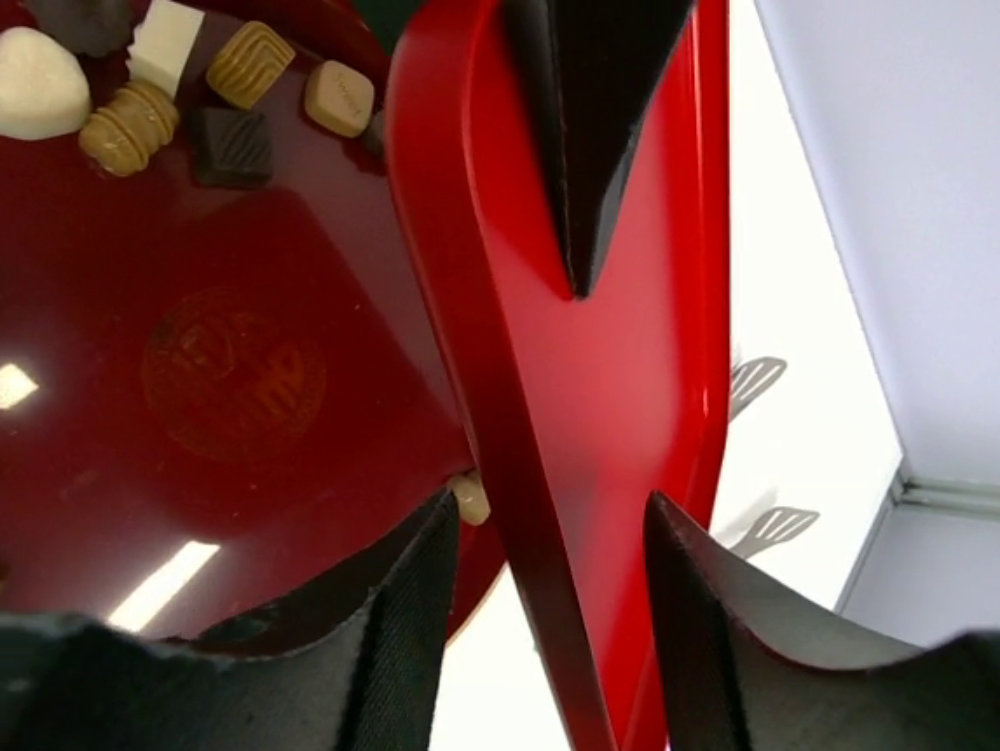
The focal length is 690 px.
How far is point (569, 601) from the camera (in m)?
0.121
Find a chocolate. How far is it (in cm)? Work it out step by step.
Position in the image: (131, 128)
Edges: (97, 163), (166, 94)
Size in the image = sqrt((166 - 97)^2 + (163 - 94)^2) = 98 px
Physical size: about 3.4 cm
Depth = focal length * physical size / size in the image = 690 * 3.4 / 98 = 23.9 cm
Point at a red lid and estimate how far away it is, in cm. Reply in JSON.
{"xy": [611, 439], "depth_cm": 17.2}
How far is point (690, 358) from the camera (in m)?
0.280
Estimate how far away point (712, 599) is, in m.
0.085
